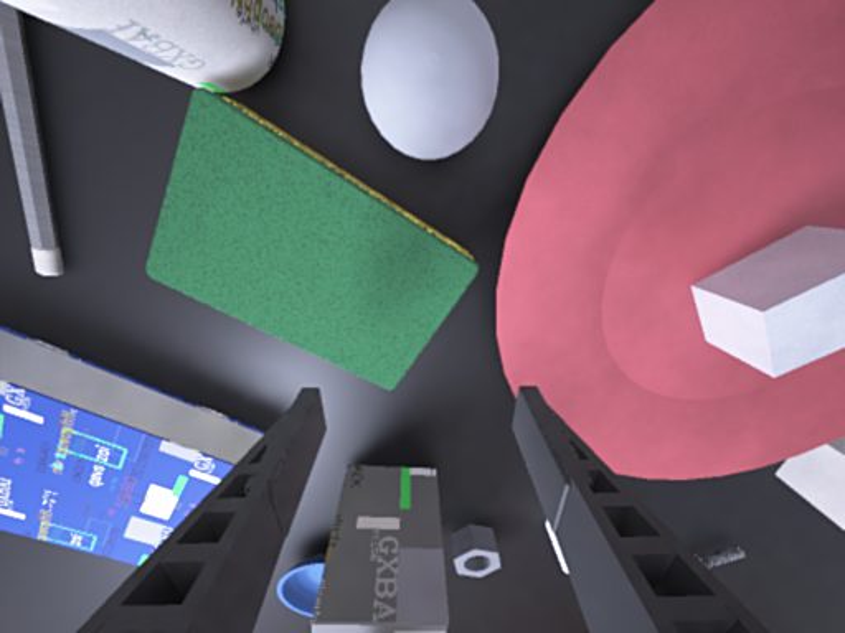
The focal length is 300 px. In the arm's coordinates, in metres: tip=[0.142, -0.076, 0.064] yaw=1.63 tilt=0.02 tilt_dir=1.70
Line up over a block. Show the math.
Block: pixel (779, 302)
Spot straight below the gripper: (417, 339)
Gap right in the image ≈ 0.140 m
Gap up in the image ≈ 0.034 m
Image right, in the arm's axes = (cos(yaw), sin(yaw)) = (cos(1.63), sin(1.63)) = (-0.059, 0.998)
Image up, in the arm's axes = (-sin(yaw), cos(yaw)) = (-0.998, -0.059)
Move = gap right × image right + gap up × image up = 0.140 × (-0.059, 0.998) + 0.034 × (-0.998, -0.059) = (-0.042, 0.138) m
New position = tip + move = (0.142, -0.076) + (-0.042, 0.138) = (0.100, 0.062) m
Length of the move = √((-0.042)² + 0.138²) = 0.144 m
Lined up before the move (within 0.02 m)? 0.144 ≥ 0.02, so no
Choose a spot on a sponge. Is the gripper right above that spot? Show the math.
Sponge: pixel (301, 246)
Spot straight below the gripper: (417, 339)
Gap right in the image ≈ -0.044 m
Gap up in the image ≈ 0.055 m
Image right, in the arm's axes = (cos(yaw), sin(yaw)) = (cos(1.63), sin(1.63)) = (-0.059, 0.998)
Image up, in the arm's axes = (-sin(yaw), cos(yaw)) = (-0.998, -0.059)
Move = gap right × image right + gap up × image up = -0.044 × (-0.059, 0.998) + 0.055 × (-0.998, -0.059) = (-0.052, -0.047) m
New position = tip + move = (0.142, -0.076) + (-0.052, -0.047) = (0.090, -0.123) m
Length of the move = √((-0.052)² + (-0.047)²) = 0.070 m
Lined up (within 0.02 m)? 0.070 ≥ 0.02, so no
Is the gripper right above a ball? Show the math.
Ball: pixel (429, 75)
Spot straight below the gripper: (417, 339)
Gap right in the image ≈ 0.004 m
Gap up in the image ≈ 0.102 m
Image right, in the arm's axes = (cos(yaw), sin(yaw)) = (cos(1.63), sin(1.63)) = (-0.059, 0.998)
Image up, in the arm's axes = (-sin(yaw), cos(yaw)) = (-0.998, -0.059)
Move = gap right × image right + gap up × image up = 0.004 × (-0.059, 0.998) + 0.102 × (-0.998, -0.059) = (-0.102, -0.002) m
New position = tip + move = (0.142, -0.076) + (-0.102, -0.002) = (0.040, -0.078) m
Length of the move = √((-0.102)² + (-0.002)²) = 0.102 m
Lined up (within 0.02 m)? 0.102 ≥ 0.02, so no
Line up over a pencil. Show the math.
Pencil: pixel (27, 140)
Spot straight below the gripper: (417, 339)
Gap right in the image ≈ -0.145 m
Gap up in the image ≈ 0.091 m
Image right, in the arm's axes = (cos(yaw), sin(yaw)) = (cos(1.63), sin(1.63)) = (-0.059, 0.998)
Image up, in the arm's axes = (-sin(yaw), cos(yaw)) = (-0.998, -0.059)
Move = gap right × image right + gap up × image up = -0.145 × (-0.059, 0.998) + 0.091 × (-0.998, -0.059) = (-0.082, -0.150) m
New position = tip + move = (0.142, -0.076) + (-0.082, -0.150) = (0.060, -0.226) m
Length of the move = √((-0.082)² + (-0.150)²) = 0.171 m
Lined up before the move (within 0.02 m)? 0.171 ≥ 0.02, so no
